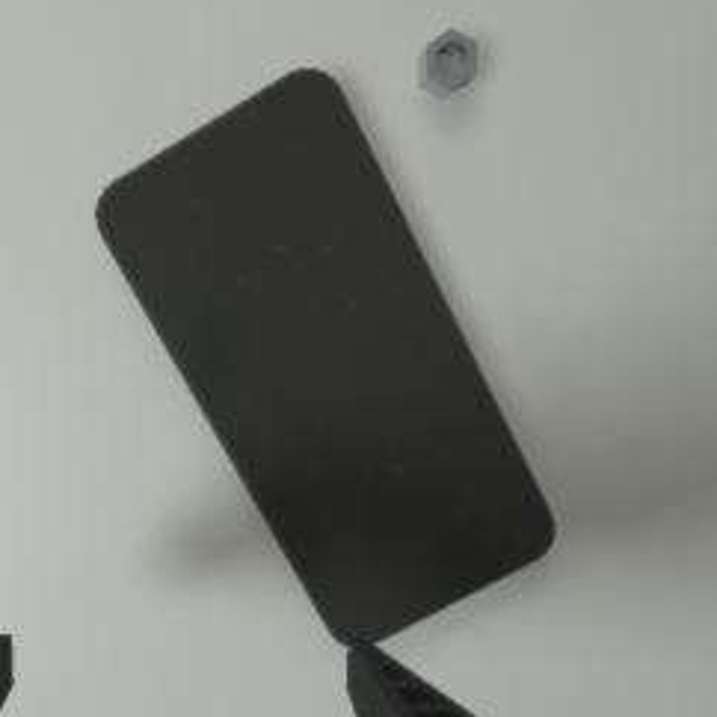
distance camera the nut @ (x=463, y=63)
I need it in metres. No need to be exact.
About 0.19 m.

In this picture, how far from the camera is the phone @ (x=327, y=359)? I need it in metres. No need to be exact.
About 0.18 m.

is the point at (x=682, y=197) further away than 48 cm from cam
No.

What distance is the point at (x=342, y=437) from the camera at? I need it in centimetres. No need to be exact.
About 18 cm.

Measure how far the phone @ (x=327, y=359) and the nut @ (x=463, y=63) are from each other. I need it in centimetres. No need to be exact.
About 8 cm.

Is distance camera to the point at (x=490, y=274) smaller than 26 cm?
Yes.

